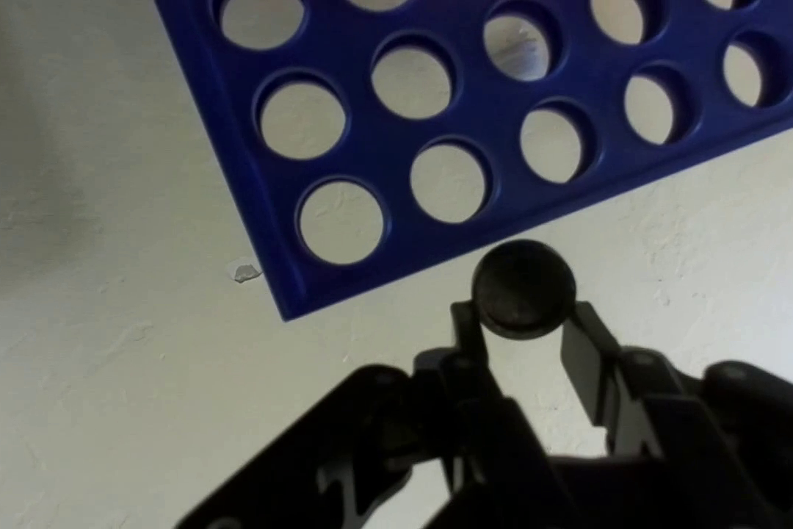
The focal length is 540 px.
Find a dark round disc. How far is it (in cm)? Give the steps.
Location: (523, 278)
Edges: (508, 242), (539, 336)
Apparent span = sqrt((539 - 508)^2 + (336 - 242)^2) = 99 px
True span ≈ 3.1 cm
Distance from the camera = focal length * true span / apparent span = 540 * 3.1 / 99 = 16.9 cm
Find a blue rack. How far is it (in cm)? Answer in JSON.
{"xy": [344, 37], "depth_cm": 15.6}
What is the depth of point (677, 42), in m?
0.17
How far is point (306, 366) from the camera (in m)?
0.31
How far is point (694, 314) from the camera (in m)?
0.36
